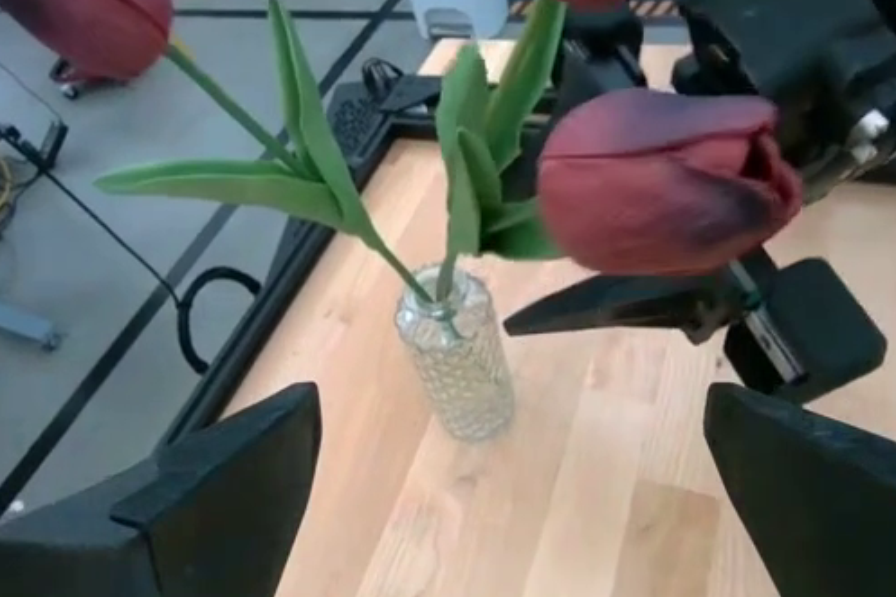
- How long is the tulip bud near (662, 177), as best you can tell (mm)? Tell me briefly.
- Around 43 millimetres, longest side.
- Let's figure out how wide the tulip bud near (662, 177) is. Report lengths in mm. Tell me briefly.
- Probably around 31 millimetres.
